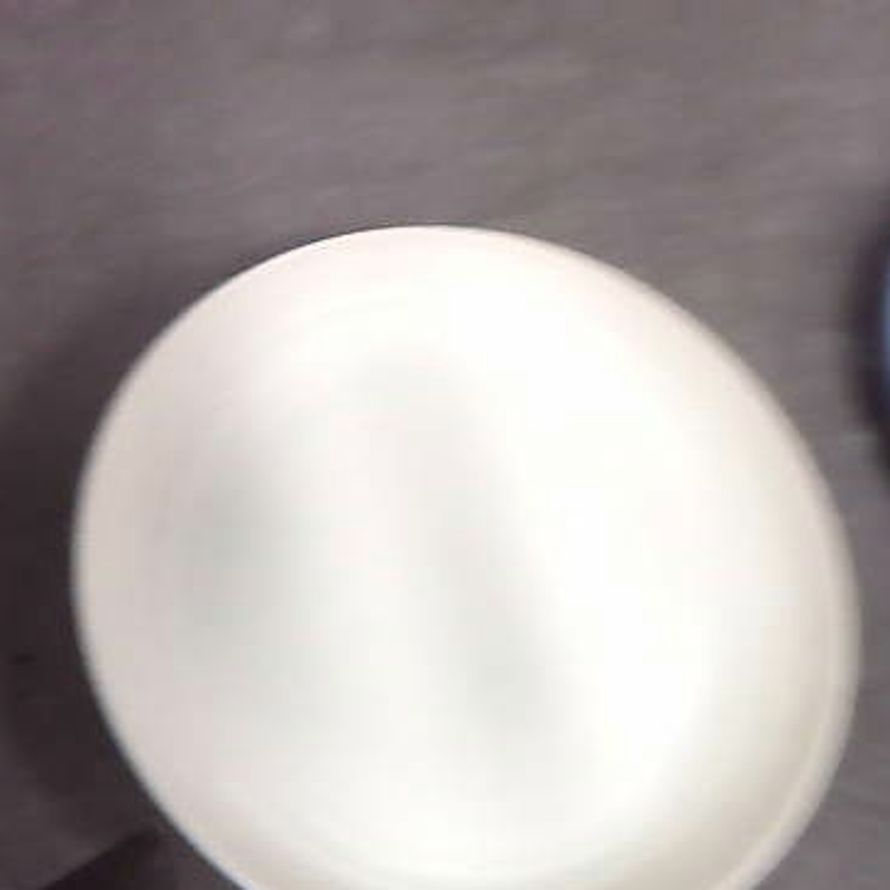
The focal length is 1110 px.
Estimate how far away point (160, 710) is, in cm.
26.3
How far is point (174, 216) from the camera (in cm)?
32.3
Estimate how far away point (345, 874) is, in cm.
26.6
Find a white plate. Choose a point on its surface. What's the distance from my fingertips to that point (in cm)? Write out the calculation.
Where the fingertips would meet: pixel (553, 854), depth ≈ 12.3 cm
White plate: pixel (465, 600), depth ≈ 30.8 cm
Forward = object depth − fingertip depth = 30.8 − 12.3 = 18.5 cm
Right of the fingertips ≈ -2.3 cm
Down from the fingertips ≈ -2.6 cm
Total distance = √(forward² + right² + down²) = √(18.5² + (-2.3)² + (-2.6)²) = 18.8 cm
